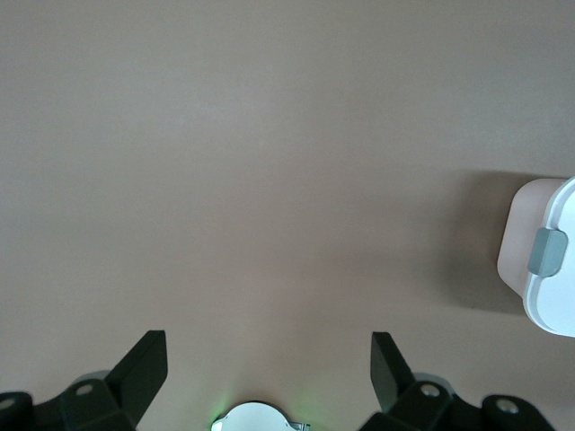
Guess how far pixel (529, 153) is from the lens.
=> About 589 millimeters
Tell me the distance from the camera to pixel (338, 401).
=> About 709 millimeters
Distance of pixel (455, 78) from the lens?
=> About 573 millimeters
So which is further, pixel (206, 302) or pixel (264, 70)?
=> Pixel (206, 302)
